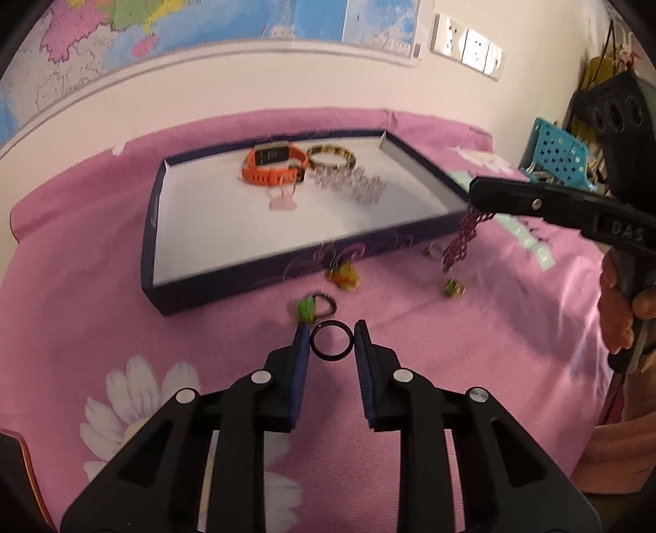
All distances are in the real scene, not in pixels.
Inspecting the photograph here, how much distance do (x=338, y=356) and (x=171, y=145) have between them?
329 millimetres

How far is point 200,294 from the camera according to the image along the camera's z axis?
0.465 feet

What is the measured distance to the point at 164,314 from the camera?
0.14 meters

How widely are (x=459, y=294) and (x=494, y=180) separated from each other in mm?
98

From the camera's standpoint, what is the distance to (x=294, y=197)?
9.14 inches

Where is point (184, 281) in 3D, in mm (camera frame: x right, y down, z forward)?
(-84, 9, 127)

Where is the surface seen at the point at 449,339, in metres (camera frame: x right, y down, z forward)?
(0.082, 0.051, 0.154)

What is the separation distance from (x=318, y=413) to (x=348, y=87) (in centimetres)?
41.9

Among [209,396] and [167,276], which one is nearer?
[209,396]

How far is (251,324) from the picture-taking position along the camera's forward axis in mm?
147

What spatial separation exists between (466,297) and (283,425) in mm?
169

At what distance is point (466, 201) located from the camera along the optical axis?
23.8 centimetres

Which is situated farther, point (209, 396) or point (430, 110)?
point (430, 110)

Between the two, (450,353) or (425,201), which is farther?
(425,201)

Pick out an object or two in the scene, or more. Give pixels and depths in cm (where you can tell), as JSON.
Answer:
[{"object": "chain", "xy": [461, 242]}, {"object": "green ring", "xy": [314, 308]}, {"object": "bangle", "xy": [331, 157]}, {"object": "black ring", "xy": [331, 341]}, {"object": "small gold-green charm", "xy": [453, 287], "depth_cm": 17.5}, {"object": "dark blue tray", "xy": [164, 230], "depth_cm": 18.5}]

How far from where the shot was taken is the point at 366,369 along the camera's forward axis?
0.280ft

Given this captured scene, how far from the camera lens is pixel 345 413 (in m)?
0.12

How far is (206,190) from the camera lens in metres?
0.22
